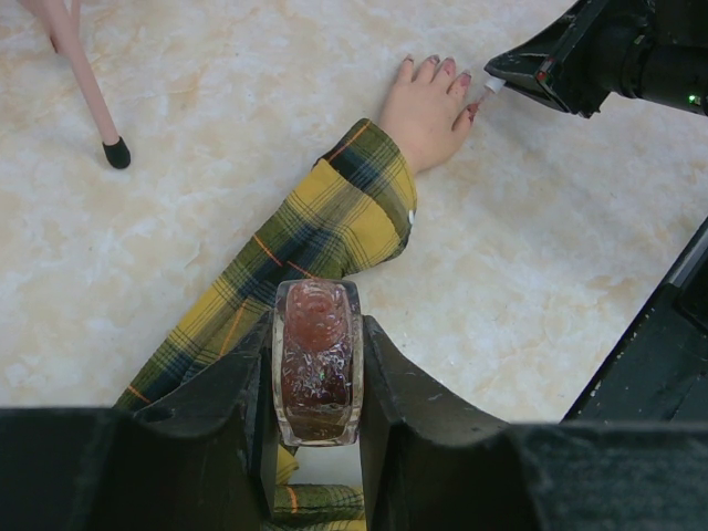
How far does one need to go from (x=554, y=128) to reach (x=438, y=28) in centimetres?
17.6

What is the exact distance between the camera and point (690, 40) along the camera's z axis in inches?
12.81

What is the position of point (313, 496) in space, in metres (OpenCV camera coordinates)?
(-0.023, 0.129, 0.265)

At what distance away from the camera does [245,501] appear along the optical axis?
7.5cm

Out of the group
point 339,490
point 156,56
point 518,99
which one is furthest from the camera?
point 518,99

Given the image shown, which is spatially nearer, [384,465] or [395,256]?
[384,465]

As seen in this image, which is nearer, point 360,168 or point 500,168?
point 360,168

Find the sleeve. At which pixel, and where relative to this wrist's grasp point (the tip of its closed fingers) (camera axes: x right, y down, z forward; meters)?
(328, 220), offset (-0.009, -0.054, 0.222)

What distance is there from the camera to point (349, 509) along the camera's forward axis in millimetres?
268

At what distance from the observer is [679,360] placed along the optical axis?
44.6 centimetres

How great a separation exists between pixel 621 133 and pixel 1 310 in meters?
0.629

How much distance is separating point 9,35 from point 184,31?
0.167 metres

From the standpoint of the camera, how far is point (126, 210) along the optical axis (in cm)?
39.5

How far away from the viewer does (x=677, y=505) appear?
31mm

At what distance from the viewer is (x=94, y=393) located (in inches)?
13.22

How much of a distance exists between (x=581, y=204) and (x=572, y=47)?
16.0 cm

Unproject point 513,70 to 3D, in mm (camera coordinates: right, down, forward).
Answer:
(148, -183, 457)

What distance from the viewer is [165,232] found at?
1.296 feet
